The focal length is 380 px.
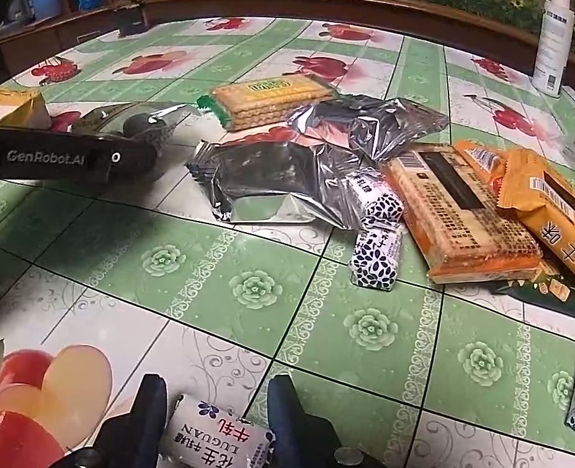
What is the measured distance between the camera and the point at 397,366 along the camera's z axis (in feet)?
0.45

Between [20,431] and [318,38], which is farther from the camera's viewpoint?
[318,38]

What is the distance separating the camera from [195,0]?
1145mm

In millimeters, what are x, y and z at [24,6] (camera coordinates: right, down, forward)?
(-1103, -1113, 1210)

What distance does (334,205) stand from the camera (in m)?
0.18

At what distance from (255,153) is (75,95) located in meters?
0.29

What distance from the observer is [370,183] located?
0.657 ft

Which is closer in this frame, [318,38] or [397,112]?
[397,112]

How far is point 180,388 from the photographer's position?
0.420 feet

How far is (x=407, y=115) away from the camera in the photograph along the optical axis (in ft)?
0.72

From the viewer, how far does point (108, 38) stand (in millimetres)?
576

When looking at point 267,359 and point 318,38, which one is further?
point 318,38

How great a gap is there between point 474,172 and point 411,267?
0.08 metres

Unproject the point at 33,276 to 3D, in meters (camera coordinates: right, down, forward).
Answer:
(-0.131, 0.019, 0.167)

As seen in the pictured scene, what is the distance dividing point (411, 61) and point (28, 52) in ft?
5.30

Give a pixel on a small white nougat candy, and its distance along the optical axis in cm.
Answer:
[218,444], 9.3 cm

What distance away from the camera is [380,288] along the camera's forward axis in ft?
0.55

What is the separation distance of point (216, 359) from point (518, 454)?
5.01 inches
